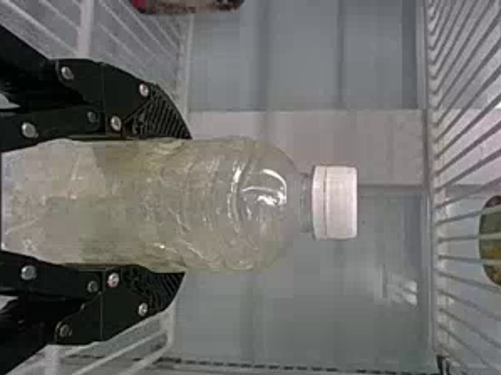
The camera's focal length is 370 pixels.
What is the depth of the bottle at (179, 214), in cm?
15.3
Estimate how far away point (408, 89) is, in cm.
41.9
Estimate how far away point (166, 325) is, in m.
0.383
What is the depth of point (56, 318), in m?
0.108
